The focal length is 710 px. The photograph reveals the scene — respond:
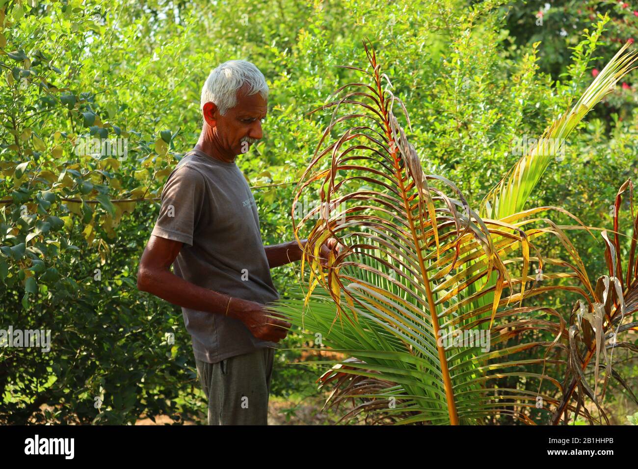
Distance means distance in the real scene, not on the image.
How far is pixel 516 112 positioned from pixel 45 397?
3272mm

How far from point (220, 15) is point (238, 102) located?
17.5 ft

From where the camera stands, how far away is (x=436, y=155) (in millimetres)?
4590

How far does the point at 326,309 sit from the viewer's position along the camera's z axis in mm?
2422

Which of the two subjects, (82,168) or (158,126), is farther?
(158,126)

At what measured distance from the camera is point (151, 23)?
24.3 ft

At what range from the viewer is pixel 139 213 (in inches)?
168

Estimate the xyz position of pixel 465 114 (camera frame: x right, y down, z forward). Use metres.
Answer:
(0.90, -0.74, 4.39)

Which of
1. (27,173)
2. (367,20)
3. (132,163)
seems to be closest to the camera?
(27,173)

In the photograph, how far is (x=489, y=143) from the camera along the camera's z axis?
14.2ft

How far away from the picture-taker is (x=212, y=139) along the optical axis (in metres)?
2.55

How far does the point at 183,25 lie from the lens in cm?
692

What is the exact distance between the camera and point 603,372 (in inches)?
180

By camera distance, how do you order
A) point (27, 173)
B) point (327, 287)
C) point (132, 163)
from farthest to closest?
point (132, 163) → point (27, 173) → point (327, 287)

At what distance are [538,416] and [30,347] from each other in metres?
3.00

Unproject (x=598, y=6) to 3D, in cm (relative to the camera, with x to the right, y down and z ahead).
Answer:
(387, -316, 989)

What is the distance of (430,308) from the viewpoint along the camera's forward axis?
2234mm

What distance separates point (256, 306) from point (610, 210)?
312 centimetres

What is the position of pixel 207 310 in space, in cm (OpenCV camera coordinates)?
(-36, 25, 234)

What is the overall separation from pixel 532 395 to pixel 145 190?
2177 mm

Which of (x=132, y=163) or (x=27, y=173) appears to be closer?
(x=27, y=173)

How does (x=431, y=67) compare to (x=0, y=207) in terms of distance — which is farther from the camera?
(x=431, y=67)
